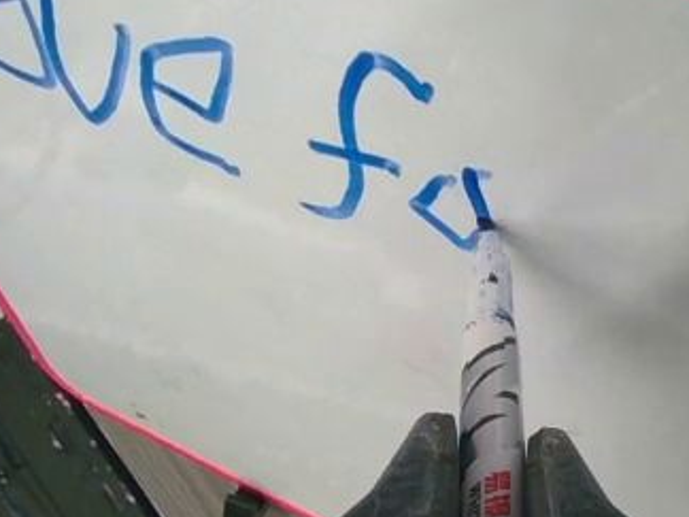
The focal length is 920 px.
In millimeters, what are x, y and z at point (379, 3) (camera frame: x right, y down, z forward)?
(7, -43, 159)

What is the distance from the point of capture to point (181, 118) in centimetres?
22.0

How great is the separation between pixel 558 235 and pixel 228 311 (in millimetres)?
134

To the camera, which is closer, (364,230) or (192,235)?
(364,230)

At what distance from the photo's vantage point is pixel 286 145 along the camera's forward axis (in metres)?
0.205

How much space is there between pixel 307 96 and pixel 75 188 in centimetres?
11.4

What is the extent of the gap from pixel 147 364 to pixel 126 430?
0.378ft

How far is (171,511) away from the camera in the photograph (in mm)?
452

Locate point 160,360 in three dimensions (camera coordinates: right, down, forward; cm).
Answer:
(-6.4, 3.7, 34.6)

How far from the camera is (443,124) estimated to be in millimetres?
171

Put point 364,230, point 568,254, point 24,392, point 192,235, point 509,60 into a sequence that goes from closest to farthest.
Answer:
1. point 509,60
2. point 568,254
3. point 364,230
4. point 192,235
5. point 24,392

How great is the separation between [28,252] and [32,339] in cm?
7.8

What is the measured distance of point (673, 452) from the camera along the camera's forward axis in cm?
20.3

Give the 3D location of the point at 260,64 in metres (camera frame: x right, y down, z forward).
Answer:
(-0.015, -0.038, 0.190)

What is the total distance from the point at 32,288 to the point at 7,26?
0.146 m

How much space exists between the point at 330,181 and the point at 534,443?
0.304 feet

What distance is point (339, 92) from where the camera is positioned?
0.182 meters

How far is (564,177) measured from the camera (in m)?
0.162

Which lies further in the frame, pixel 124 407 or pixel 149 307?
pixel 124 407

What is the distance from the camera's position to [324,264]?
23.2 cm

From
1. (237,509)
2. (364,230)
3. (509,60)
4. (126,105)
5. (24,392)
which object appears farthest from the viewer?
(24,392)

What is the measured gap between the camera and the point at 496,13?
0.146 metres

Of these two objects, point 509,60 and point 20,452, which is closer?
point 509,60
